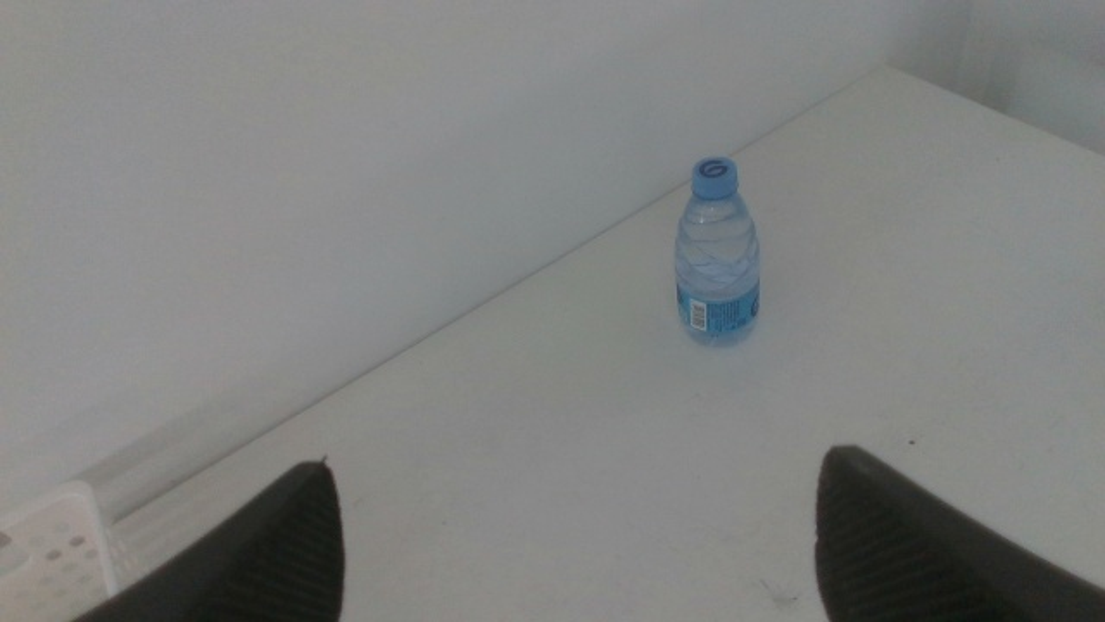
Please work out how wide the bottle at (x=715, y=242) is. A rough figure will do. about 6 cm
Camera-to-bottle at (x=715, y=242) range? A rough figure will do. about 57 cm
